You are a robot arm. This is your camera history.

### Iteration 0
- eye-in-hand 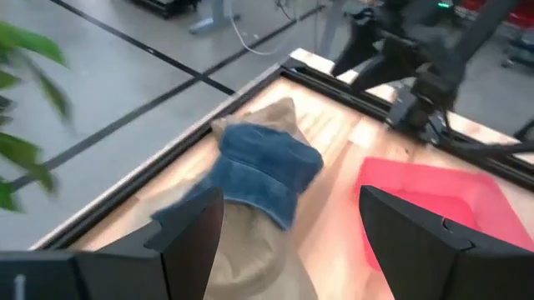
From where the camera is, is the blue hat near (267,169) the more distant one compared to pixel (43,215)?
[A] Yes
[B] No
B
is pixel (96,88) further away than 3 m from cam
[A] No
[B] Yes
A

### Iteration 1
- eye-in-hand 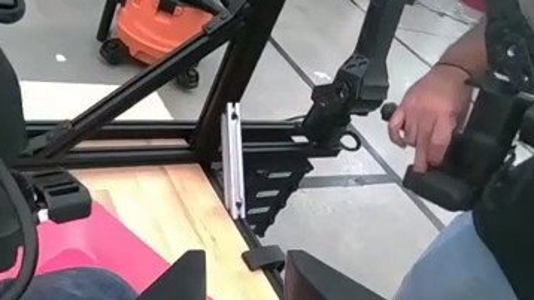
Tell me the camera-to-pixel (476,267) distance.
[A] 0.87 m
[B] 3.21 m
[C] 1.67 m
A
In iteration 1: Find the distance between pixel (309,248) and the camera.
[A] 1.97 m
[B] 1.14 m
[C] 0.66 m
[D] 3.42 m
A
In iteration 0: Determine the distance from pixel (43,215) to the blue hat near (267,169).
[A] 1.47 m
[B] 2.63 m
A
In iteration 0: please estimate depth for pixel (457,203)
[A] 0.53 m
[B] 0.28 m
A
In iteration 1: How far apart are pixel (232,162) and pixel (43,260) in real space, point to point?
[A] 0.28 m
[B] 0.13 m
A
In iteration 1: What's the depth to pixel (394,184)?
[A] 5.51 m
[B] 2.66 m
B
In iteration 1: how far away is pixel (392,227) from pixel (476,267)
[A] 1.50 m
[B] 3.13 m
A
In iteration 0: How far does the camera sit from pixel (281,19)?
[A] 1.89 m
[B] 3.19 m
B
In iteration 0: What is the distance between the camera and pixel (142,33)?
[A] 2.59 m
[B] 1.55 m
A
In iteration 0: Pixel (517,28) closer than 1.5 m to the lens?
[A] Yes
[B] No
B
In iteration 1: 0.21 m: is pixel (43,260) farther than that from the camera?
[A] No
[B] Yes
B
